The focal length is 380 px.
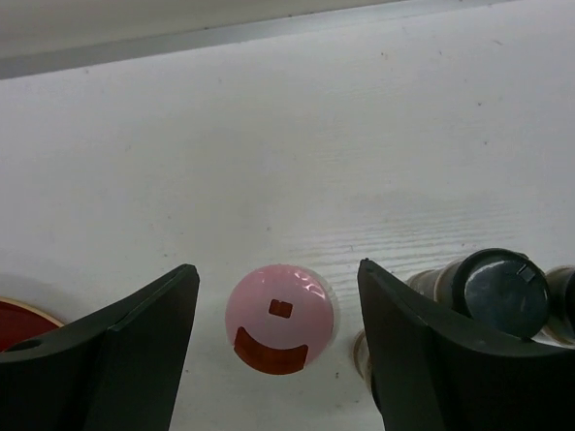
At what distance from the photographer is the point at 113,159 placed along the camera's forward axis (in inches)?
11.95

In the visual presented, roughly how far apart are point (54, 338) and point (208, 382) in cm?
20.0

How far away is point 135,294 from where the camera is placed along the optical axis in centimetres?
11.0

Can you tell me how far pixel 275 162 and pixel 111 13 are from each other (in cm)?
19.1

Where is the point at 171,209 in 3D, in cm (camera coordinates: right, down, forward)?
(-8.8, -0.4, 29.0)

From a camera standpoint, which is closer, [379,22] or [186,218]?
[186,218]

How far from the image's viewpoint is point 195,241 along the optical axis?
0.282 metres

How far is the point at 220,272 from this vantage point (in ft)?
0.903

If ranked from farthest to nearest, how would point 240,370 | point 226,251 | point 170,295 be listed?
point 226,251
point 240,370
point 170,295

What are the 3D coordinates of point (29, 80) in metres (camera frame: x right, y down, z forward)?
(-0.222, -0.116, 0.328)

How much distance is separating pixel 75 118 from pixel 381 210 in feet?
0.849

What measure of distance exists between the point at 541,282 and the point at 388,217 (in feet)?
0.407

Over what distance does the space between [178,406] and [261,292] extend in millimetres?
147

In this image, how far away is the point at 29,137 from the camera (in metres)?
0.315

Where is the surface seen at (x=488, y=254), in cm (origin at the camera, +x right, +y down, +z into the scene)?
(8.7, 1.7, 16.4)

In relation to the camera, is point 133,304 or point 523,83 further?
point 523,83

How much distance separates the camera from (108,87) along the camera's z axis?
0.320 metres

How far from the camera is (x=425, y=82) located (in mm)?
299

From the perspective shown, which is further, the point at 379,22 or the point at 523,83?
the point at 379,22

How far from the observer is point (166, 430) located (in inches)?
4.40

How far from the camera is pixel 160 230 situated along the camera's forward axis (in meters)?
0.286

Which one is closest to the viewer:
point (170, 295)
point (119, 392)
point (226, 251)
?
point (119, 392)

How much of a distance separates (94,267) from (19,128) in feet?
0.464
